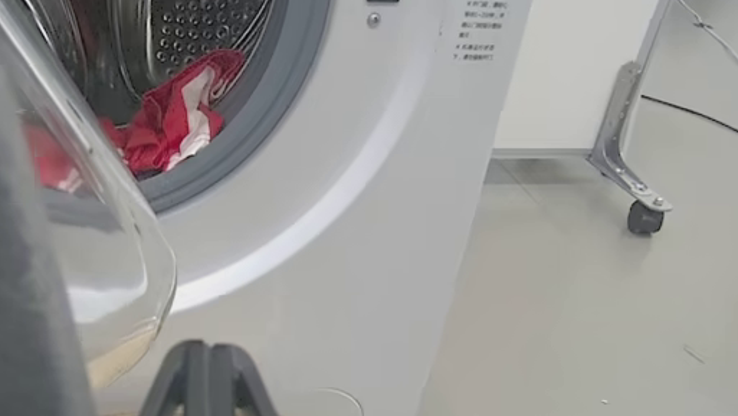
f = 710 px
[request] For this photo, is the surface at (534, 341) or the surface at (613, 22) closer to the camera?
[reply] The surface at (534, 341) and the surface at (613, 22) differ in depth, and the closer of them is the surface at (534, 341).
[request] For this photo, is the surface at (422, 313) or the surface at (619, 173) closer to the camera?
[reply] Comparing the surface at (422, 313) with the surface at (619, 173), the nearer to the camera is the surface at (422, 313).
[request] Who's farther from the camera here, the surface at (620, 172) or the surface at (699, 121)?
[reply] Out of the surface at (620, 172) and the surface at (699, 121), the one further from the camera is the surface at (699, 121).
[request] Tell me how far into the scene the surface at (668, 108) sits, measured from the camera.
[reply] The surface at (668, 108) lies at roughly 182 centimetres from the camera.
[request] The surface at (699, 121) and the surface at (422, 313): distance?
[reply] The distance from the surface at (699, 121) to the surface at (422, 313) is 147 centimetres.
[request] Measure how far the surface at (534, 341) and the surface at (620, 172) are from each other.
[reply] From the surface at (534, 341) to the surface at (620, 172) it is 45 centimetres.
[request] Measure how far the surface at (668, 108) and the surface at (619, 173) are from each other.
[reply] distance from the surface at (668, 108) to the surface at (619, 173) is roughly 63 centimetres
